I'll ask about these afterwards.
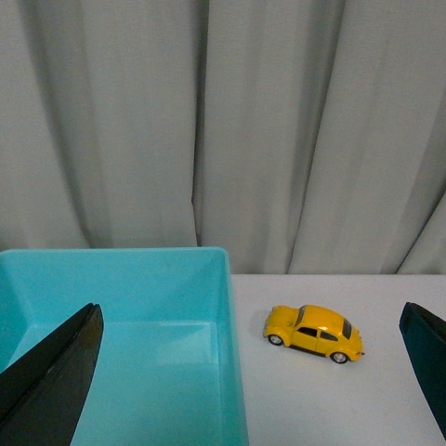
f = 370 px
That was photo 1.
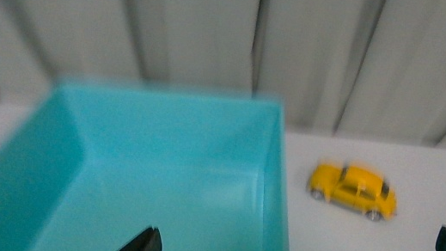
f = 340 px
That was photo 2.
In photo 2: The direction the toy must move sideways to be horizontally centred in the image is left.
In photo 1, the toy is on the right.
